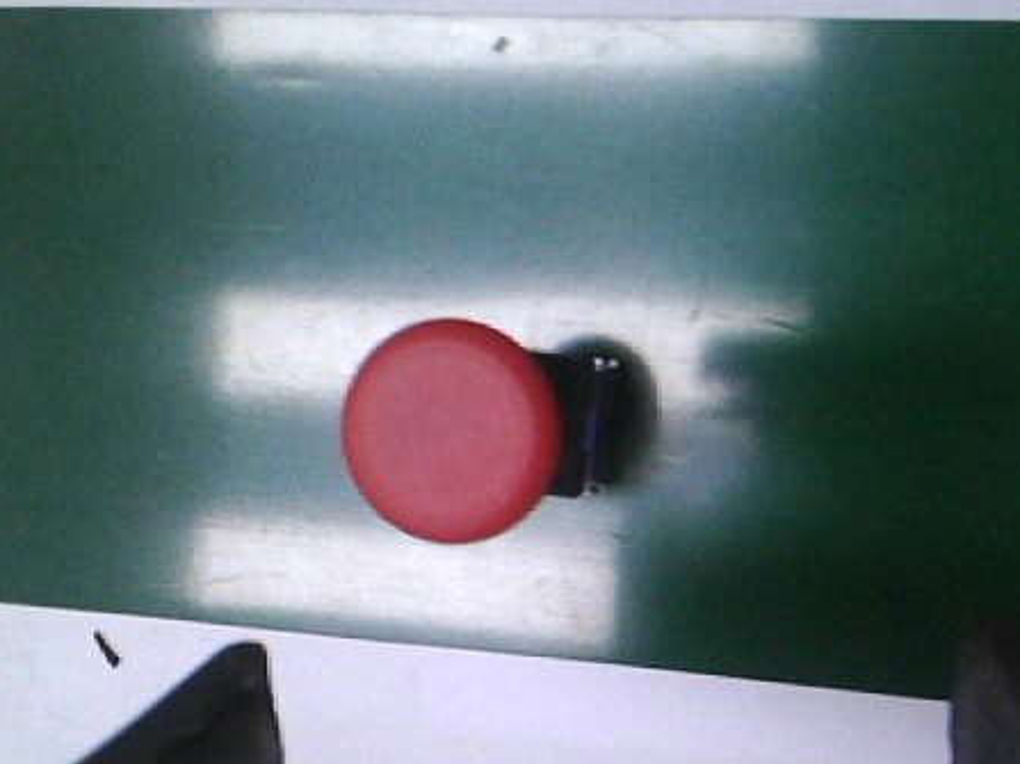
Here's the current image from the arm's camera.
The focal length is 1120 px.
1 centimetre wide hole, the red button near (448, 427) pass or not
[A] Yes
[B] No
B
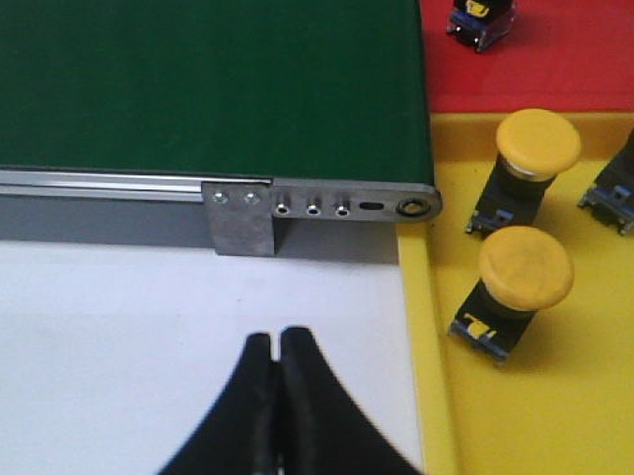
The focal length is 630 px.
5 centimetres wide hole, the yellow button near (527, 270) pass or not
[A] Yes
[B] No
A
